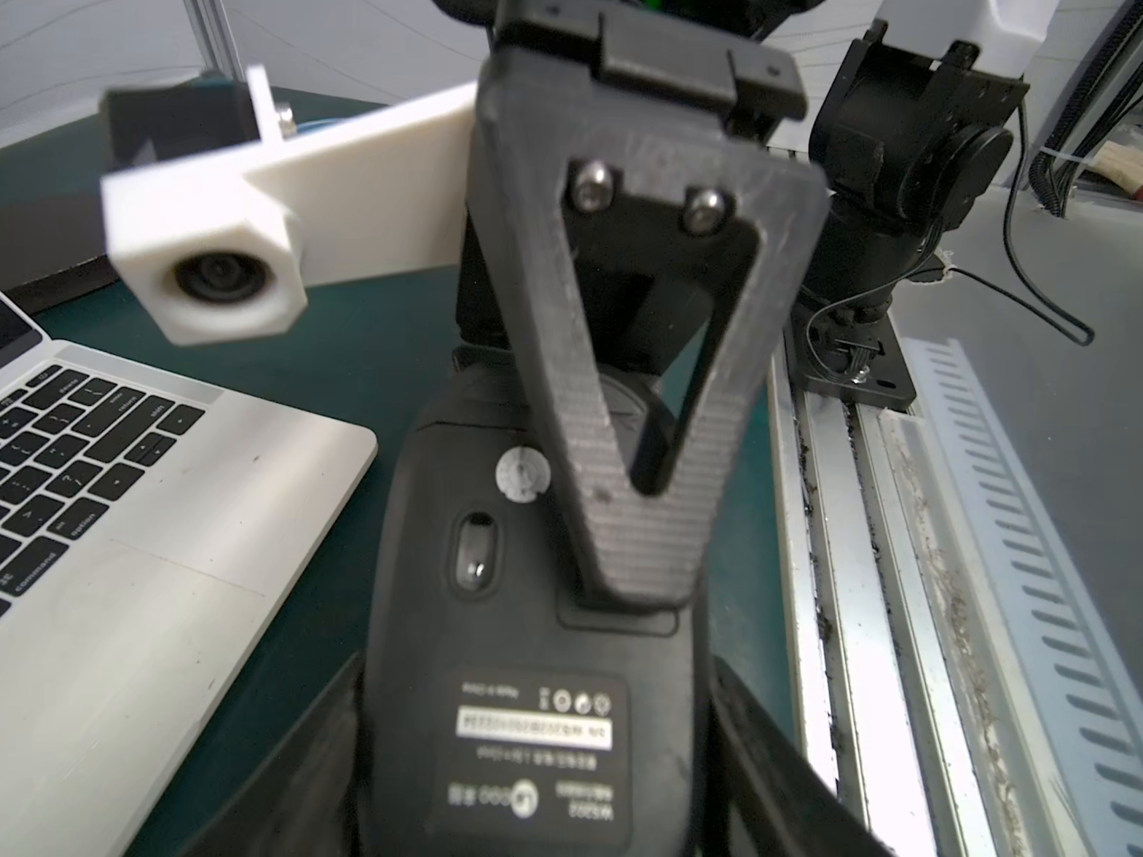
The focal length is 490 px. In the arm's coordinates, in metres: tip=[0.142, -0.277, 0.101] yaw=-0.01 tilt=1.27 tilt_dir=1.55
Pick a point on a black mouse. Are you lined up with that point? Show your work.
Black mouse: at (421, 627)
Going straight down, the gripper lands at: (538, 684)
Gap right in the picture ≈ -0.020 m
Gap up in the picture ≈ -0.001 m
Picture right, in the arm's axes = (cos(yaw), sin(yaw)) = (cos(-0.01), sin(-0.01)) = (1.000, -0.010)
Picture up, in the arm's axes = (-sin(yaw), cos(yaw)) = (0.010, 1.000)
Move = gap right × picture right + gap up × picture up = -0.020 × (1.000, -0.010) + (-0.001) × (0.010, 1.000) = (-0.020, -0.001) m
New position = tip + move = (0.142, -0.277) + (-0.020, -0.001) = (0.122, -0.278) m
Distance to move = √((-0.020)² + (-0.001)²) = 0.02002 m
Lined up (within 0.02 m)? 0.02002 ≥ 0.02, so no
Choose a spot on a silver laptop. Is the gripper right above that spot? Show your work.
Silver laptop: at (72, 627)
Going straight down, the gripper lands at: (538, 684)
Gap right in the picture ≈ -0.165 m
Gap up in the picture ≈ 0.041 m
Picture right, in the arm's axes = (cos(yaw), sin(yaw)) = (cos(-0.01), sin(-0.01)) = (1.000, -0.010)
Picture up, in the arm's axes = (-sin(yaw), cos(yaw)) = (0.010, 1.000)
Move = gap right × picture right + gap up × picture up = -0.165 × (1.000, -0.010) + 0.041 × (0.010, 1.000) = (-0.165, 0.043) m
New position = tip + move = (0.142, -0.277) + (-0.165, 0.043) = (-0.023, -0.234) m
Distance to move = √((-0.165)² + 0.043²) = 0.171 m
Lined up (within 0.02 m)? 0.171 ≥ 0.02, so no
